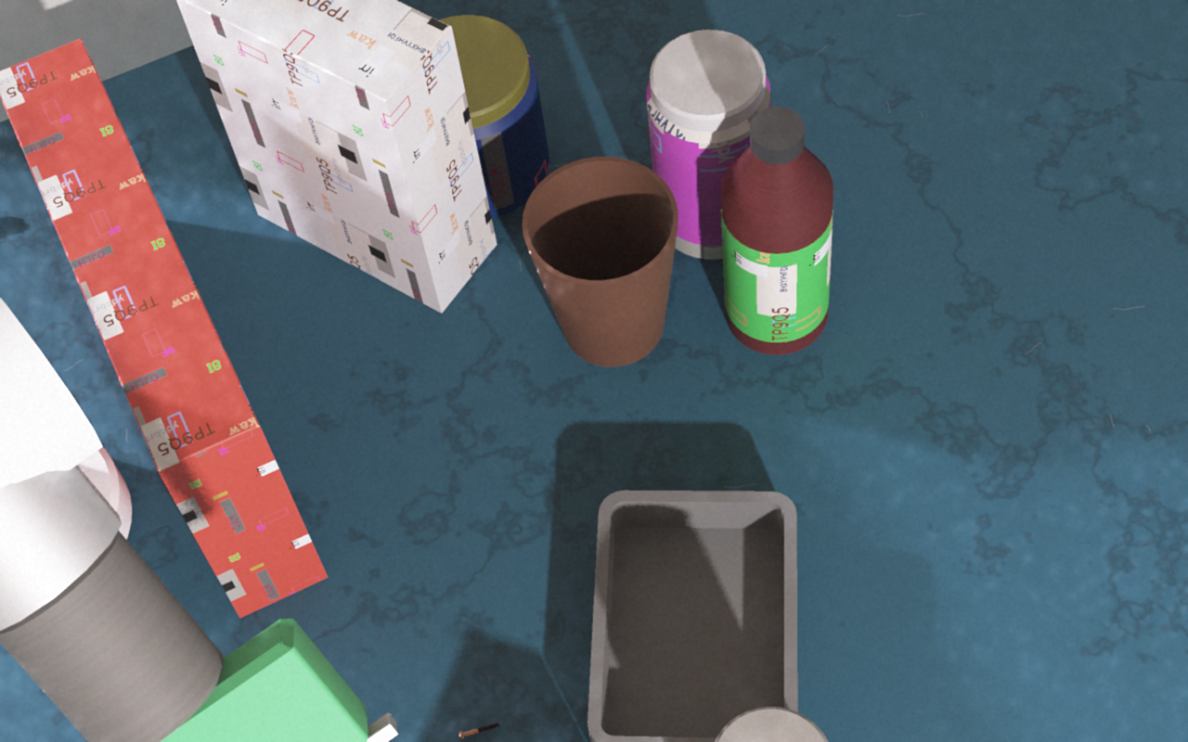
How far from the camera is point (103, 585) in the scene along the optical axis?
2.320 ft

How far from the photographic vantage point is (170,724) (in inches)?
28.29

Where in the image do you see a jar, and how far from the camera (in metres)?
[703, 125], 1.158 metres

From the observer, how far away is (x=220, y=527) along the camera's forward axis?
108.5 centimetres

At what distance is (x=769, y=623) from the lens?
114.3 cm

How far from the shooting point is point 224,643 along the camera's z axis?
1.166m

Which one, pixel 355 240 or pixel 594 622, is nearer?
pixel 594 622

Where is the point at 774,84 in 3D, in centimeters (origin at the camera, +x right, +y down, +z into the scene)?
(12.2, -19.3, 134.7)

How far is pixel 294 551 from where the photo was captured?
44.92 inches

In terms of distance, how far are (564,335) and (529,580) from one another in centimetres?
16.2

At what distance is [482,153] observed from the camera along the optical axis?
1243mm

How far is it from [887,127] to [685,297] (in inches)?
7.34

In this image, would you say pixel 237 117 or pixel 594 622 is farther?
pixel 237 117

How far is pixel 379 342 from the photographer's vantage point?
126.5 cm

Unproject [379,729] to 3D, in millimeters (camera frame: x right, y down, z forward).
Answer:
(-81, 136, 757)

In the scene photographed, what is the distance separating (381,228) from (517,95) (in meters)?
0.117

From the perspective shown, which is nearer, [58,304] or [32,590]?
[32,590]

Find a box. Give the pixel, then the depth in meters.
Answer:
(158, 331), 1.060 meters

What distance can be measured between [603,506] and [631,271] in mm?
177
